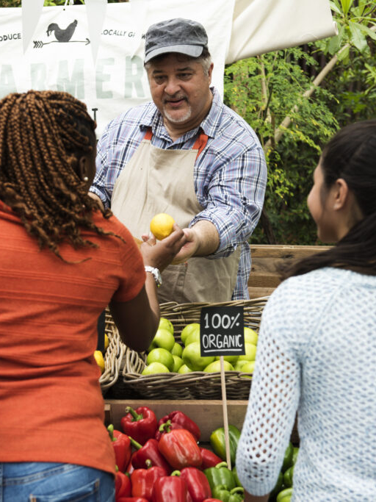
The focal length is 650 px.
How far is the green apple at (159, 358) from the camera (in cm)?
290.0
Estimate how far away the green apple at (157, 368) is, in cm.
279.3
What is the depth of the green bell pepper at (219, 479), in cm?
233.4
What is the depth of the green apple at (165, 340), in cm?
306.8
